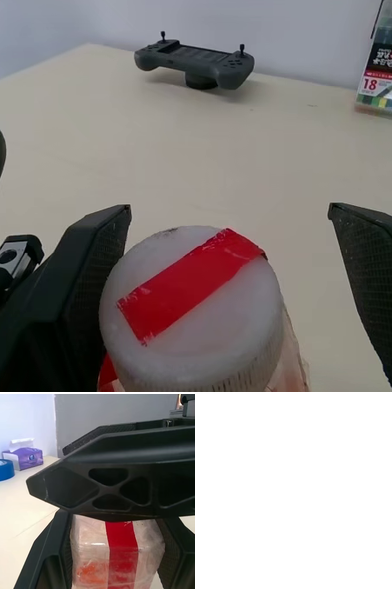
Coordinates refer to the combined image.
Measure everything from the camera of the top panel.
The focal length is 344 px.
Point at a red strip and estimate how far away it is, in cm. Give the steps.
Position in the image: (191, 300)
Opposite edges: (175, 262), (204, 300)
Span in the image = sqrt((204 - 175)^2 + (300 - 262)^2) = 48 px
Physical span: about 1.0 cm
Distance = focal length * physical span / span in the image = 344 * 1.0 / 48 = 7.2 cm
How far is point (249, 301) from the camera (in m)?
0.071
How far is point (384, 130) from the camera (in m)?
0.476
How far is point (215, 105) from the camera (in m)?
0.542
